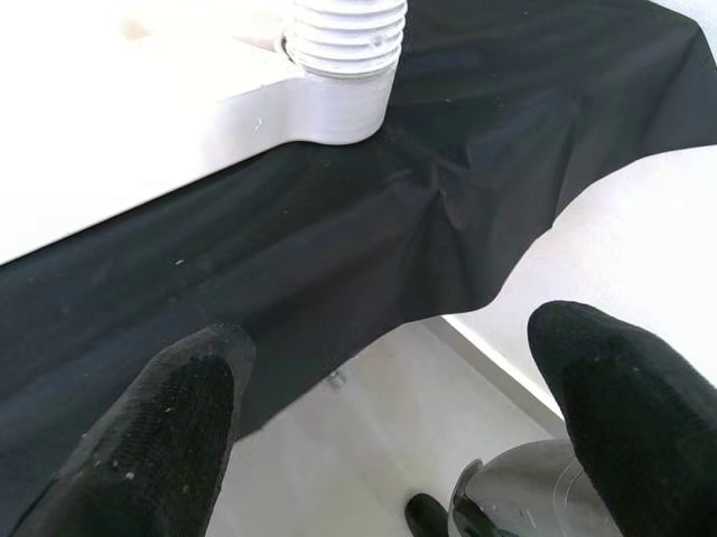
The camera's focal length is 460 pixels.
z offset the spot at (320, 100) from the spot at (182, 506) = 14 centimeters.
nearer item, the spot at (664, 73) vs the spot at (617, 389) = The spot at (617, 389).
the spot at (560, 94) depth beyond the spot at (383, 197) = 7 centimeters.
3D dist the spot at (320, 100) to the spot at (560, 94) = 16 centimeters.
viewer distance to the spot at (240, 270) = 17 centimeters.
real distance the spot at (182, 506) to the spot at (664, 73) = 43 centimeters.
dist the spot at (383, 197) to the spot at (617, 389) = 15 centimeters.
